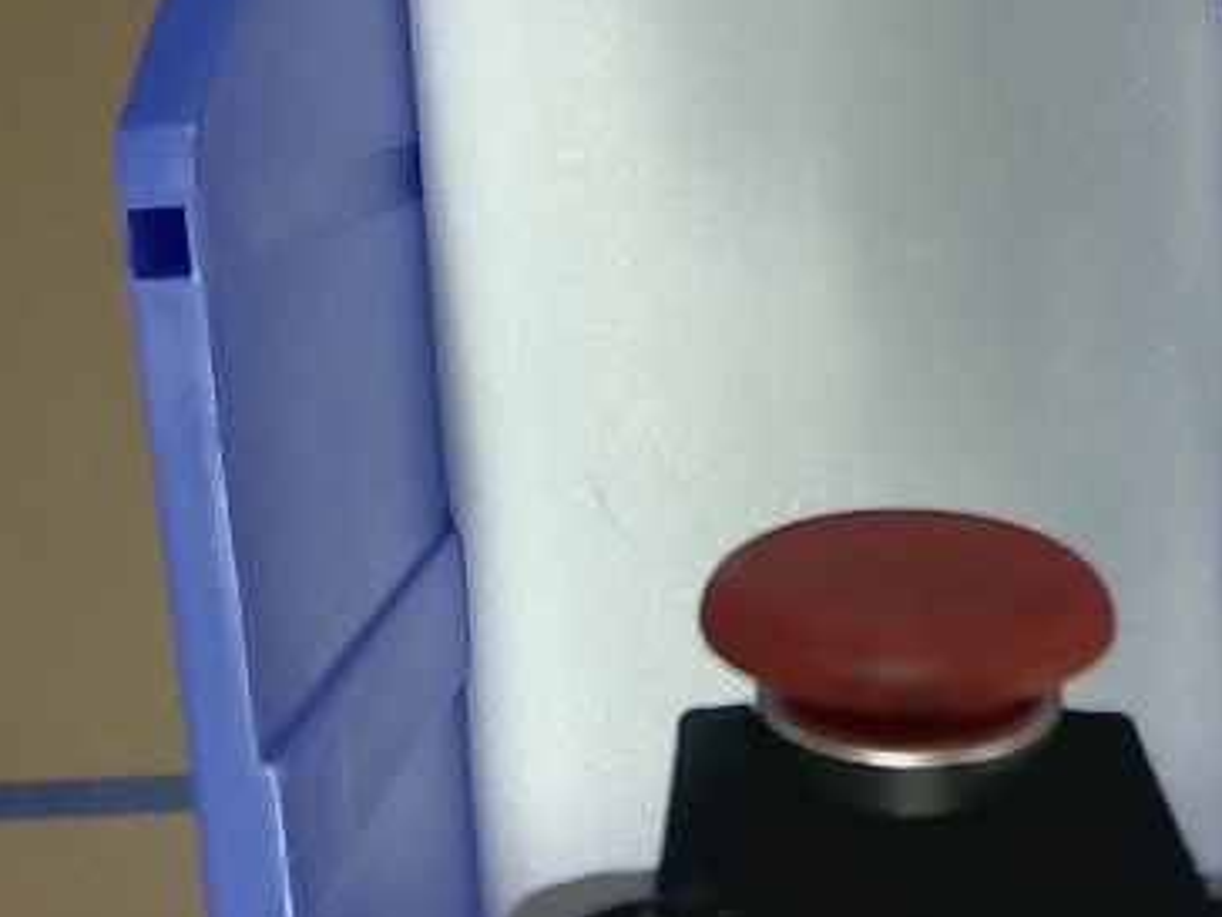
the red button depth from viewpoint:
14.2 cm.
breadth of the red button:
3.9 cm.
